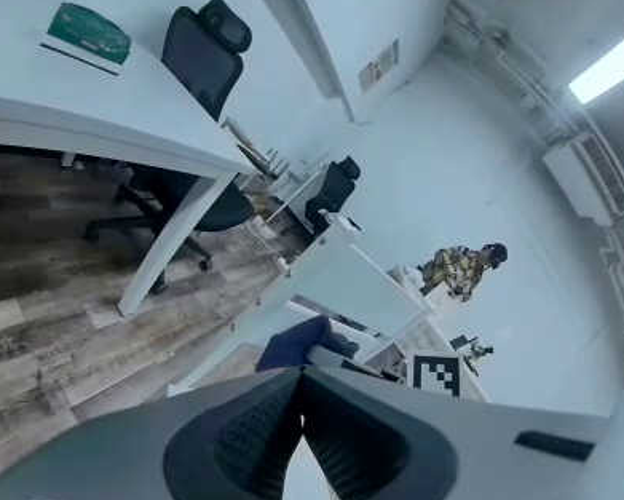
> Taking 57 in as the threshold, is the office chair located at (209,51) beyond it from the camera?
no
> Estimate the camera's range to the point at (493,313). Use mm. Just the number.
2443
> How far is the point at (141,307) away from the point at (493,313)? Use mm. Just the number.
3317
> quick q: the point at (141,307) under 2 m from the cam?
yes
